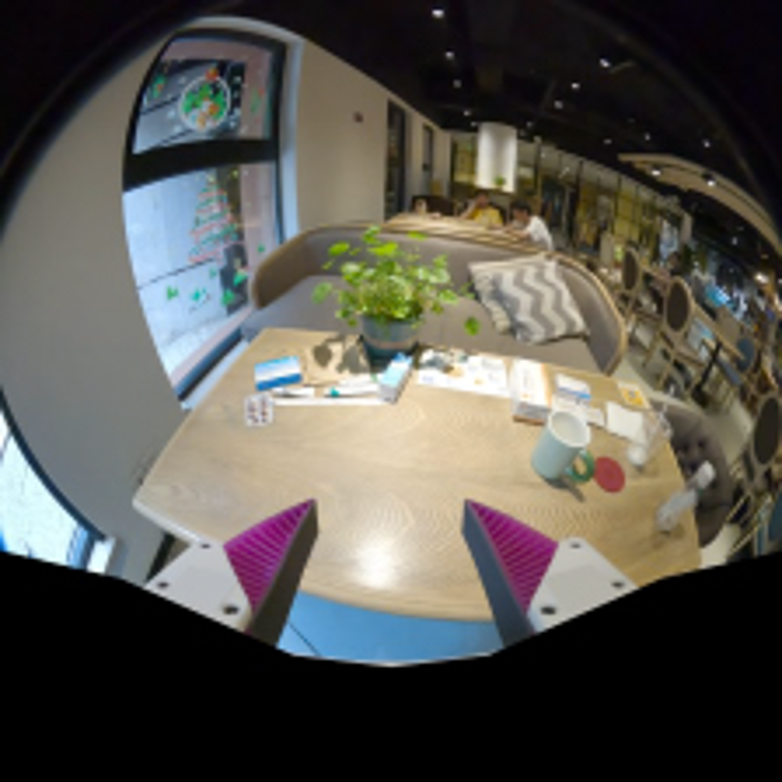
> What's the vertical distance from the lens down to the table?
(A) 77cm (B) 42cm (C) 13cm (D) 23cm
B
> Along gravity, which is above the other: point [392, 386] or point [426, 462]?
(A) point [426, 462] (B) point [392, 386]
B
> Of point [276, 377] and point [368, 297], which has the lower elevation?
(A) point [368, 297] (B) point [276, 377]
B
